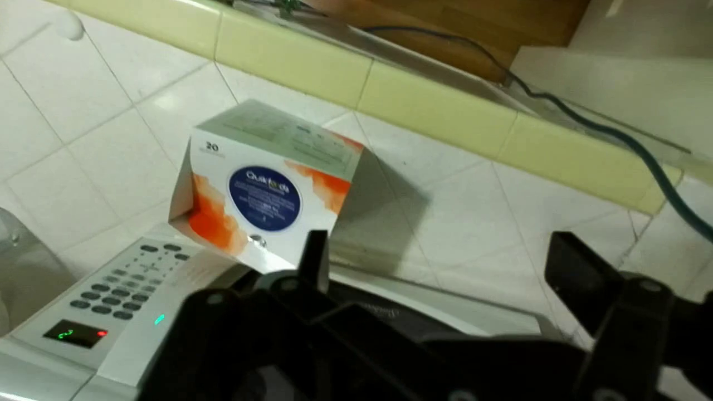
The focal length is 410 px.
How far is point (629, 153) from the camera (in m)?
0.412
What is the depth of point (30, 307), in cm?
58.3
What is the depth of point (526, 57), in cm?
117.4
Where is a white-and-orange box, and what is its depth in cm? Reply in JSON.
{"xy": [263, 184], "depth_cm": 33.8}
